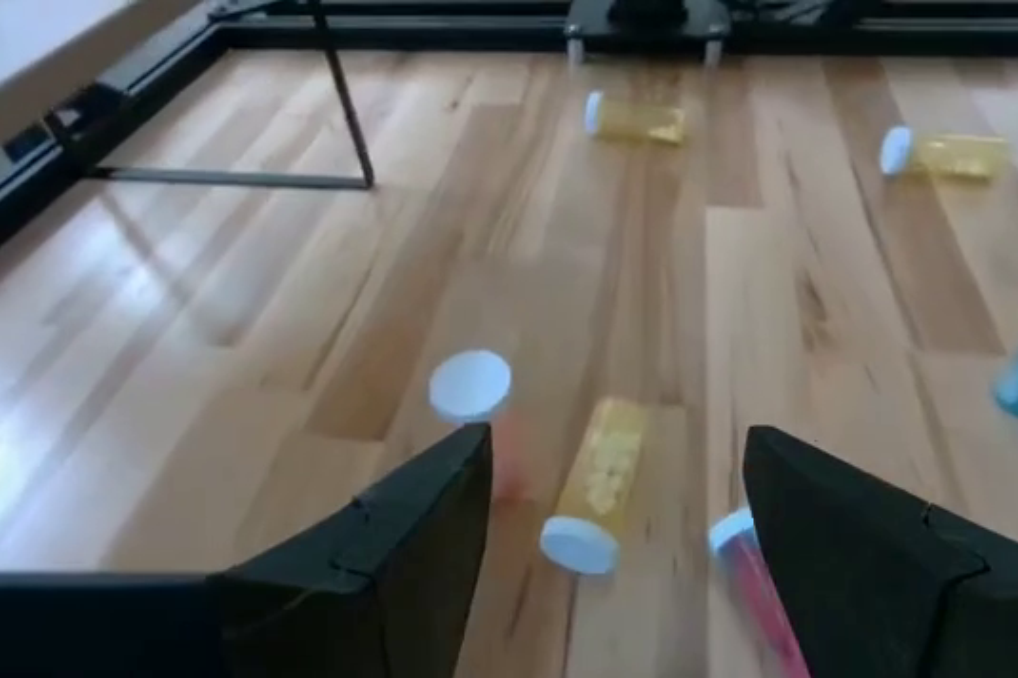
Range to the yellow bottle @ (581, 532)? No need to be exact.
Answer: 0.20 meters from the camera.
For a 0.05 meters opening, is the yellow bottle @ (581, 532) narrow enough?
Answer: Yes
